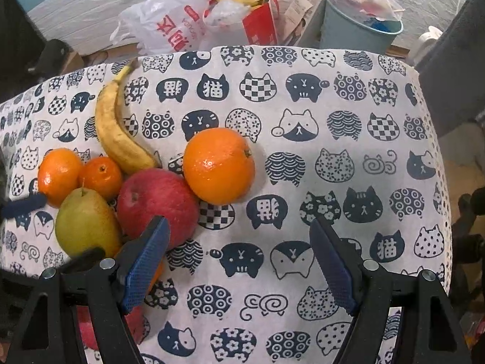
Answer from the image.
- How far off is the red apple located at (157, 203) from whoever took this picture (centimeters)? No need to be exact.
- ~15 centimeters
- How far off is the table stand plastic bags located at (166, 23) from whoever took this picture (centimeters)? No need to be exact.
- ~53 centimeters
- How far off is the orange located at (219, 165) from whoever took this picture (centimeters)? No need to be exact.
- ~16 centimeters
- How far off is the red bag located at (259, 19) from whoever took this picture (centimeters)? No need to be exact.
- ~48 centimeters
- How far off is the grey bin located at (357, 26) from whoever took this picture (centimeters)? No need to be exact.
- ~41 centimeters
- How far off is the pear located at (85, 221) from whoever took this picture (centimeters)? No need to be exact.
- ~14 centimeters
